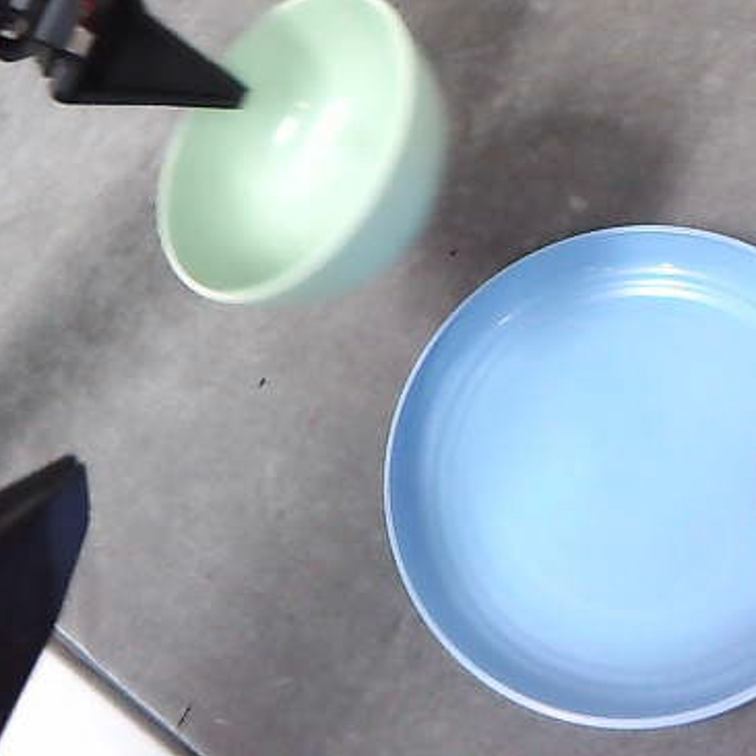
- the bowl est. width: 5.3in
- nearest pick (the plate, the bowl): the plate
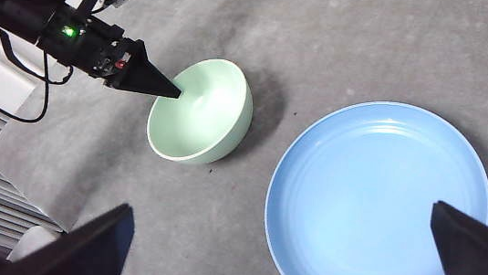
- the green bowl est. width: 5.2in
- nearest pick (the blue plate, the green bowl): the blue plate
